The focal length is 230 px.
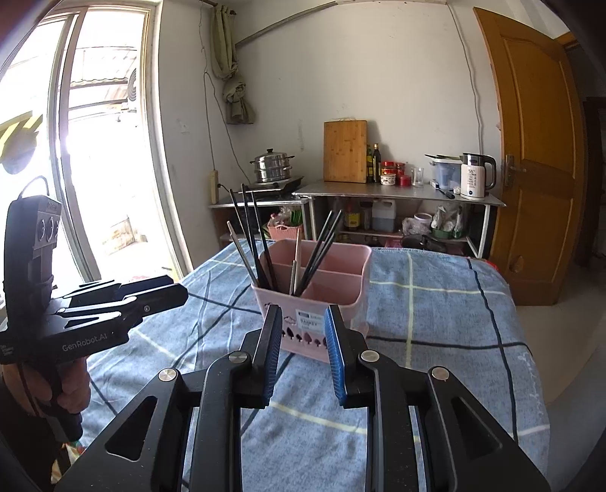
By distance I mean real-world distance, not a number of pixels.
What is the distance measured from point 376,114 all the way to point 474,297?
4.552 ft

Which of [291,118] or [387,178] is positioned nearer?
[387,178]

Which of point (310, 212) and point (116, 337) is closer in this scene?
point (116, 337)

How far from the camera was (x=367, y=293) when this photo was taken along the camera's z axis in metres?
0.296

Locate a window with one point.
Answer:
[94, 151]

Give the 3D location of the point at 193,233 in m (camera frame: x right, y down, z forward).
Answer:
(-0.716, -0.136, 1.430)

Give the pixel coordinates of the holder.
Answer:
(314, 287)

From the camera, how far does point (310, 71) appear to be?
129.7 cm

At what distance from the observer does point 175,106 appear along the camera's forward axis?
1.084m

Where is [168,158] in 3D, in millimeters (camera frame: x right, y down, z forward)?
(-803, -578, 1153)

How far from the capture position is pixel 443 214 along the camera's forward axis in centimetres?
126.0

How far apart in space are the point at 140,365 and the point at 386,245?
146.3 cm

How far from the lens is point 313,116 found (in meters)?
1.457

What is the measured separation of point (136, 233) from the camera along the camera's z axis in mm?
3180

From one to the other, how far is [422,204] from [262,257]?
145.5 centimetres

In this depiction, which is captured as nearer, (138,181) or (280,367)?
(280,367)

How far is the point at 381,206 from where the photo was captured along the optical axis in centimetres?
142.7

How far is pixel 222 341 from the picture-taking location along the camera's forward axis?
1.139ft

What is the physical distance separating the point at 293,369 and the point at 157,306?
0.698 feet
